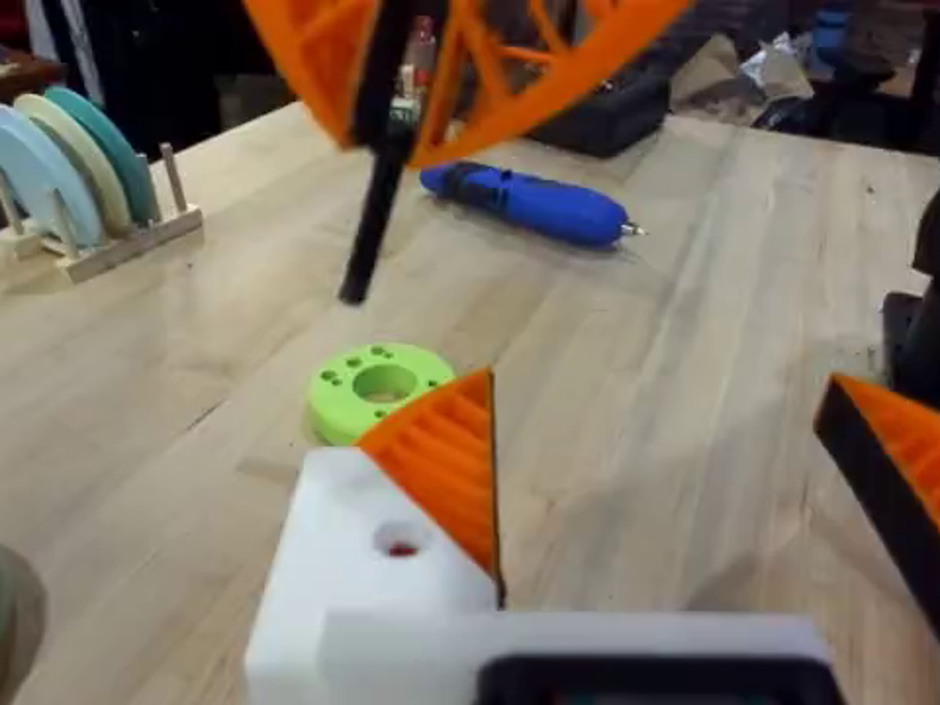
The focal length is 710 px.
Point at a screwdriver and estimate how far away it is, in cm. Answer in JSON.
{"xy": [519, 202], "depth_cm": 62.2}
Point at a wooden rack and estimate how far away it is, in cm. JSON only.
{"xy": [136, 245], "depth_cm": 57.3}
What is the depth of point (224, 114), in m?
2.594
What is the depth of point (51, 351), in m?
0.468
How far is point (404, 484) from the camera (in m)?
0.149
